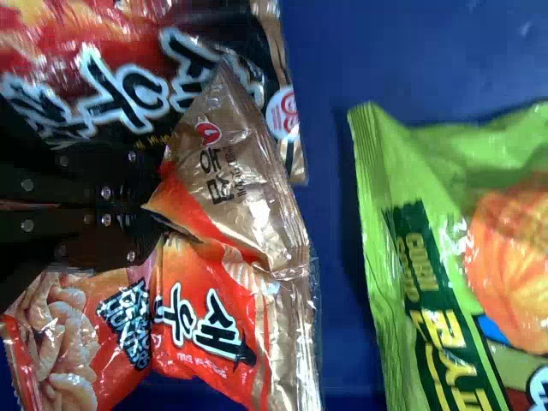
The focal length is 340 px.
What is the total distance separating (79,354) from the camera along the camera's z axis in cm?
13.2

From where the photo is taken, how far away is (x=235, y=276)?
0.388 ft

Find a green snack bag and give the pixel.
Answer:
[419,248]

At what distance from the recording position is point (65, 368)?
0.131m

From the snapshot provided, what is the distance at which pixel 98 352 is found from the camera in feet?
0.440

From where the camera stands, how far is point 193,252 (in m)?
0.129

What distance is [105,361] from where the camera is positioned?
0.135 m

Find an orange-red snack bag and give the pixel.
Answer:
(215, 318)

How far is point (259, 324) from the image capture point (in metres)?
0.116
